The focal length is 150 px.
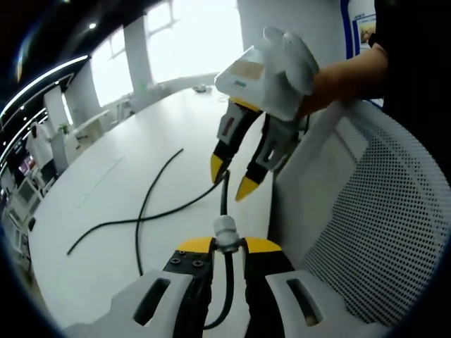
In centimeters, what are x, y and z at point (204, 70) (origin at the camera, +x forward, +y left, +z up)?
(191.7, 35.9, 155.0)

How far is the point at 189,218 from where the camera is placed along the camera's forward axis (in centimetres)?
27.9

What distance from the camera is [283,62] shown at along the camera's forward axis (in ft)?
0.235

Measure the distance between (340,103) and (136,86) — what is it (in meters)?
2.952

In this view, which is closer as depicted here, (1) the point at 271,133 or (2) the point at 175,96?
(1) the point at 271,133

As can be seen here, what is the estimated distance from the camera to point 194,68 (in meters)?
1.901

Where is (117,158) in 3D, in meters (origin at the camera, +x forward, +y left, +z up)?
(0.506, 0.469, 0.054)

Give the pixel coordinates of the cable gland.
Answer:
(227, 231)

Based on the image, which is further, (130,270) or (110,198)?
(110,198)

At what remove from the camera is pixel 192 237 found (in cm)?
24.5

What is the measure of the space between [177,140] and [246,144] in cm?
26.6

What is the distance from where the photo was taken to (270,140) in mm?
157

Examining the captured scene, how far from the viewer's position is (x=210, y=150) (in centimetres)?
46.0

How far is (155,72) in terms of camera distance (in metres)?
1.949

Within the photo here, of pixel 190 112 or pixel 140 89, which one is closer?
pixel 190 112

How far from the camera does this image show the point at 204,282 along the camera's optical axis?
0.055 metres

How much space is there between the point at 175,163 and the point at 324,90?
407 mm

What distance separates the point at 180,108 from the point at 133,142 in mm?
474
